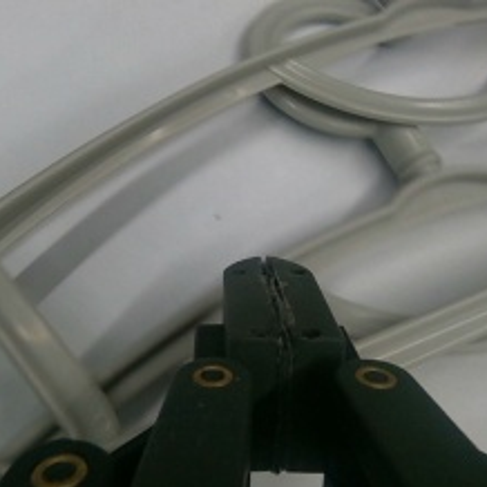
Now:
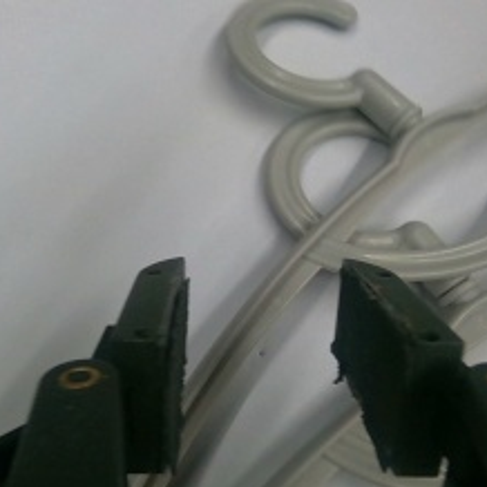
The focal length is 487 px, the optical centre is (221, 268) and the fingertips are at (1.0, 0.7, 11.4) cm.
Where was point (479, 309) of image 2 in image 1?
[439, 183]
